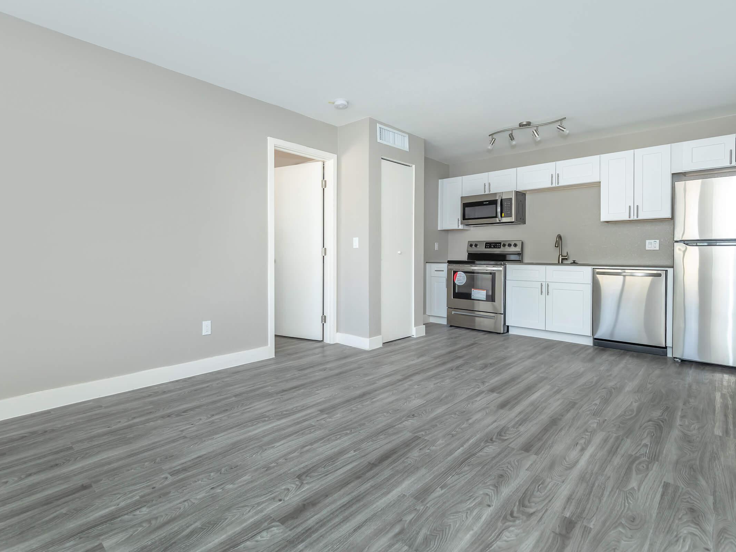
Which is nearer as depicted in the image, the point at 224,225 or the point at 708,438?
the point at 708,438

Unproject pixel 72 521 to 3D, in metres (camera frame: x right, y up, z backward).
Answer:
(-1.13, -0.94, -1.47)

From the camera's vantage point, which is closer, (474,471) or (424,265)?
(474,471)

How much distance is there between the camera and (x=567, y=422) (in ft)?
8.08

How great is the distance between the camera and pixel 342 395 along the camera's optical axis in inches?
112

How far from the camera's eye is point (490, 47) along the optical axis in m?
2.79

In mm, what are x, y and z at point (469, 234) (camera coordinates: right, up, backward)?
(1569, 652, -6154)

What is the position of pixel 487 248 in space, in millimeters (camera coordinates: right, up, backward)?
(1778, 415, -5914)

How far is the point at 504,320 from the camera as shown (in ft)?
16.9

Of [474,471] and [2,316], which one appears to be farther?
[2,316]

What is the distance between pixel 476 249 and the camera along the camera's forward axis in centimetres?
603

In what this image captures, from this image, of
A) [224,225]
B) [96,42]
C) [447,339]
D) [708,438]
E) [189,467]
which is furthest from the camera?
[447,339]

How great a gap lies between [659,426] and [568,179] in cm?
338

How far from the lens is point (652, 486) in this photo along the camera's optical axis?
70.1 inches

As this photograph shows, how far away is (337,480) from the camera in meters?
1.78

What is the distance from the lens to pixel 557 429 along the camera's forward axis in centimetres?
235

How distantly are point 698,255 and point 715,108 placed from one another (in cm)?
151

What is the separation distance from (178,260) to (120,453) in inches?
62.1

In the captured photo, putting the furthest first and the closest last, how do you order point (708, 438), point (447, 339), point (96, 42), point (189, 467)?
point (447, 339) → point (96, 42) → point (708, 438) → point (189, 467)

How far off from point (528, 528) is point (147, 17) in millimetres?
3342

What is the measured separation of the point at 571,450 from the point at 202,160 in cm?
331

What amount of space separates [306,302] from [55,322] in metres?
2.48

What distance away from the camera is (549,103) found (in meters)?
3.81
